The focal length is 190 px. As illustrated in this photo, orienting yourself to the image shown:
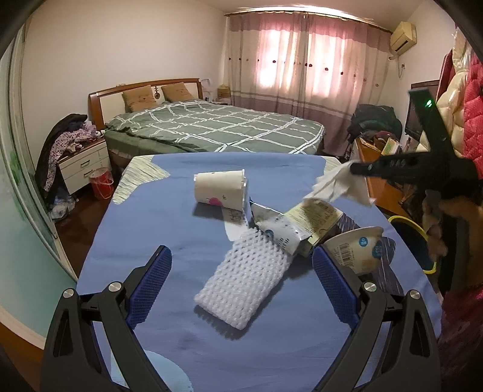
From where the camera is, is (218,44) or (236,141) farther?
(218,44)

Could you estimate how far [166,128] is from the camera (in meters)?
1.422

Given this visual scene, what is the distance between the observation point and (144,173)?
1.346 ft

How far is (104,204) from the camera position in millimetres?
1438

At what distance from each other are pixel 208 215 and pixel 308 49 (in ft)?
10.796

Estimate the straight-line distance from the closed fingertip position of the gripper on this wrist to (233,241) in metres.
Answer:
0.152

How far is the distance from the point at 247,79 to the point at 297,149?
2.577m

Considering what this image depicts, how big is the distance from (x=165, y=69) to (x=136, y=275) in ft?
9.881

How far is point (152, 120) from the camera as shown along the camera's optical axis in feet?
5.524

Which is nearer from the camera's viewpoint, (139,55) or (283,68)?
(139,55)

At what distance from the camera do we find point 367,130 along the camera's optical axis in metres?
1.834

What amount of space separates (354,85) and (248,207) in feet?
10.134

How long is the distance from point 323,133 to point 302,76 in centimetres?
141.4

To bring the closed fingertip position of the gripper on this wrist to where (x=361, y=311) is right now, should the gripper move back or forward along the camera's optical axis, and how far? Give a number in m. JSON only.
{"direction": "back", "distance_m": 0.076}

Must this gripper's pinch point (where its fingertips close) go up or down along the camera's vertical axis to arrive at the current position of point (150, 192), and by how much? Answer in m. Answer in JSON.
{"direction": "up", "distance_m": 0.048}

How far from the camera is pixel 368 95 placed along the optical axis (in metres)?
2.110

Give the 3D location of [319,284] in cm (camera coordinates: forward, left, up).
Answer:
(21.9, -11.0, -11.8)

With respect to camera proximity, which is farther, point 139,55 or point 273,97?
point 273,97

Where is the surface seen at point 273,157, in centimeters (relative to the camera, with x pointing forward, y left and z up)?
(49.6, -9.3, 11.6)

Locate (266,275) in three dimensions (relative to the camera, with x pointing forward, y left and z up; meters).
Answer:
(0.212, -0.033, -0.094)

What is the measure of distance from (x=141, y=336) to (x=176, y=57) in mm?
3195

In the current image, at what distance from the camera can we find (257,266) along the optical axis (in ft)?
0.729

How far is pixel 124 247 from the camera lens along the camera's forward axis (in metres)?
0.241

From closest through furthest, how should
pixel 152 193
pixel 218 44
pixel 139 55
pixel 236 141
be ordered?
pixel 152 193 → pixel 236 141 → pixel 139 55 → pixel 218 44

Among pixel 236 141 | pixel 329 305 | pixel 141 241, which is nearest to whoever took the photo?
pixel 329 305

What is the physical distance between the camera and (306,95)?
260.0cm

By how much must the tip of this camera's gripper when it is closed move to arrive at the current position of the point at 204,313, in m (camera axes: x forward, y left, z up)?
(0.051, 0.040, -0.098)
